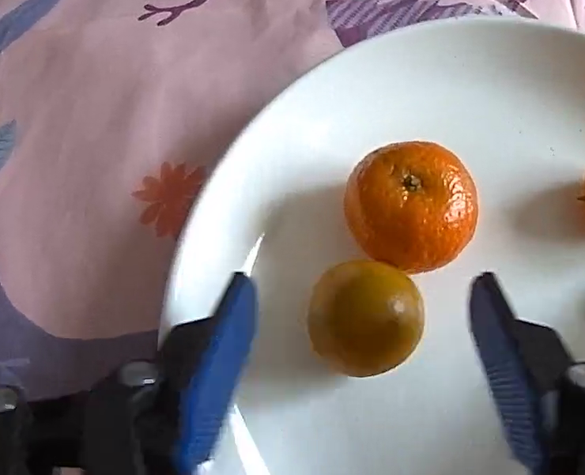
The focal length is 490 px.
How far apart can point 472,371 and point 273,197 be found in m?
0.092

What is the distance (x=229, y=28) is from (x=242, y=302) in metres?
0.157

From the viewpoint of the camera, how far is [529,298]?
0.164 m

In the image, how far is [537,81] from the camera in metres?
0.182

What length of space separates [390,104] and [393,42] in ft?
0.082

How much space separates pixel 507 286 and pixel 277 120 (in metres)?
0.103

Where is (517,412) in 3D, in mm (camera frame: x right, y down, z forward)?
(40, 34, 80)

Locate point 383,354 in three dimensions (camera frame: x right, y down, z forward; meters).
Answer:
(0.025, 0.034, 0.134)

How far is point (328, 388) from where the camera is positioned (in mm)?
159

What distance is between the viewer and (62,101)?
21.3 cm

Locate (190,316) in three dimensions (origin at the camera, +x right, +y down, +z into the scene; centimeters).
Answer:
(-3.2, 2.5, 14.6)

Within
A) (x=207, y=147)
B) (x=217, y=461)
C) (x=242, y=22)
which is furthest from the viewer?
(x=242, y=22)

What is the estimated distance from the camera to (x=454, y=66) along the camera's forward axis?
0.595 feet

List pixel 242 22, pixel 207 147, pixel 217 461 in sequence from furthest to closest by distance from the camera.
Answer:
pixel 242 22 > pixel 207 147 > pixel 217 461

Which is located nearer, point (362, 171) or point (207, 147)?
point (362, 171)

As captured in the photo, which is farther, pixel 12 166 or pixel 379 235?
pixel 12 166

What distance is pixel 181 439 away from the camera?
0.076 metres

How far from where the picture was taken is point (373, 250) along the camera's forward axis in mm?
152

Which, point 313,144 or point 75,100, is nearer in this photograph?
point 313,144

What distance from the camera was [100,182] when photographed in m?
0.195

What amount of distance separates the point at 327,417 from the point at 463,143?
0.386ft

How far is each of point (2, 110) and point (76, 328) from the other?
12.6cm

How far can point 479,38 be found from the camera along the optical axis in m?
0.178
